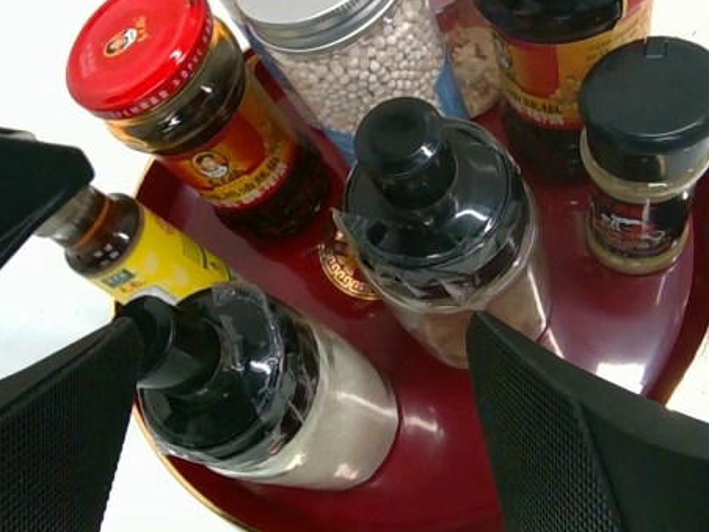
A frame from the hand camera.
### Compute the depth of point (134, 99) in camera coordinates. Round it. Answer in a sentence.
It's 0.22 m away.

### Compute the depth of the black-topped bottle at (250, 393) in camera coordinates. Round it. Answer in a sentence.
It's 0.18 m away.

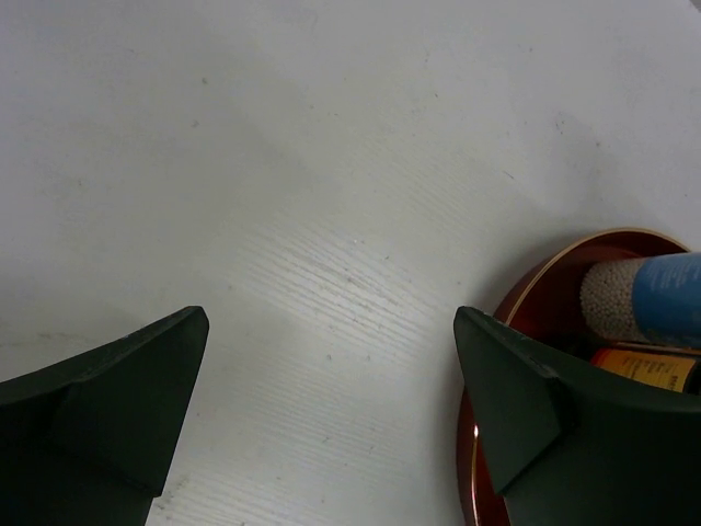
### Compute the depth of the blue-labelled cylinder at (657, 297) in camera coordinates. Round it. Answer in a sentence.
It's 0.26 m away.

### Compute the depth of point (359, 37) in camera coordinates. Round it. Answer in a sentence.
It's 0.26 m away.

